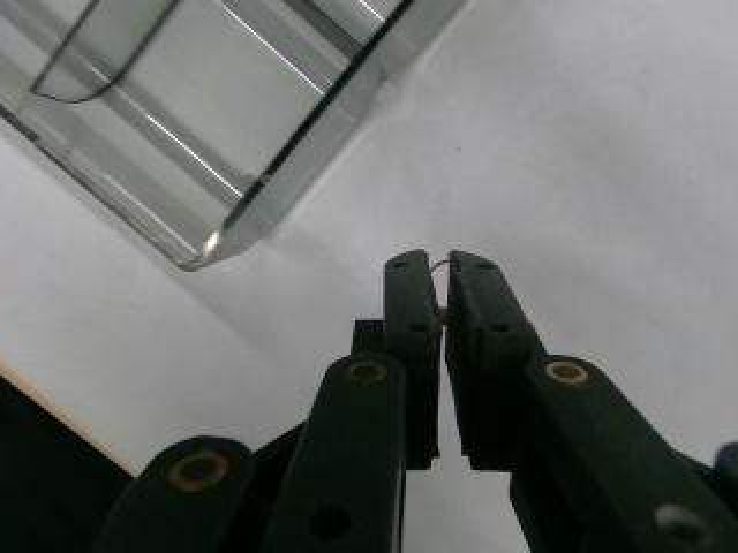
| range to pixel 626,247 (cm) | 14 |
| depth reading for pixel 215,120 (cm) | 15 |
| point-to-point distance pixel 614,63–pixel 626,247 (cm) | 5 |
